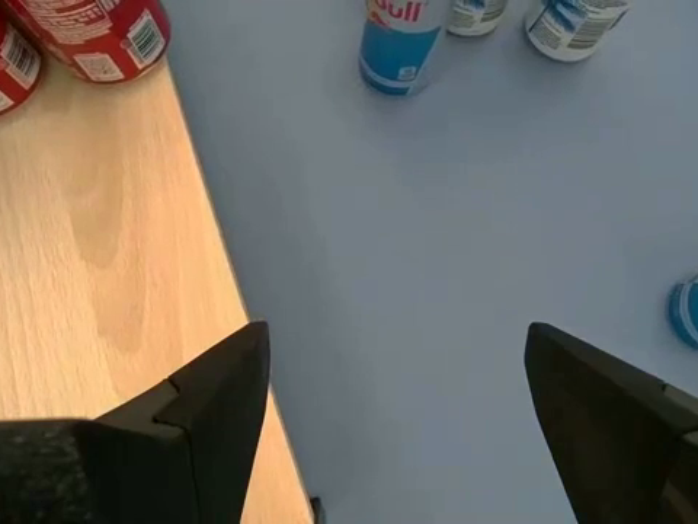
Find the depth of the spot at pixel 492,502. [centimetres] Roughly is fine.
Maybe 27 cm.
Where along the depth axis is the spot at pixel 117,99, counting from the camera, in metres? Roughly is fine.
It's roughly 0.27 m from the lens.
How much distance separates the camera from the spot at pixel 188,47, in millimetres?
332 mm from the camera.
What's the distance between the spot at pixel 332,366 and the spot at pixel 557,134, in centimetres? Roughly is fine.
Best guess: 22 cm.
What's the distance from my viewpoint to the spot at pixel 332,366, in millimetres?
The spot at pixel 332,366 sits about 283 mm away.
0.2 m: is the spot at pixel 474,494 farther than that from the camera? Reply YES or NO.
YES.
